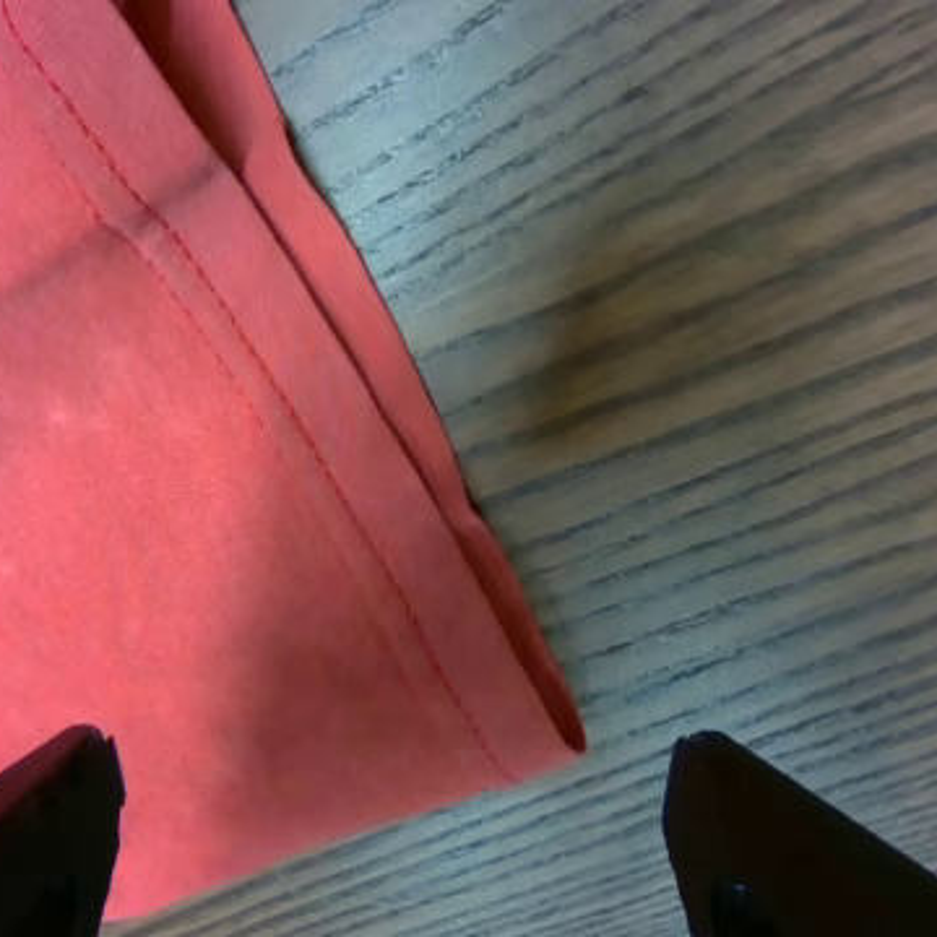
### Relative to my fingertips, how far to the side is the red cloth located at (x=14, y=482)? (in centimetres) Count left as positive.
7

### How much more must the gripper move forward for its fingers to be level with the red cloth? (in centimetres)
6

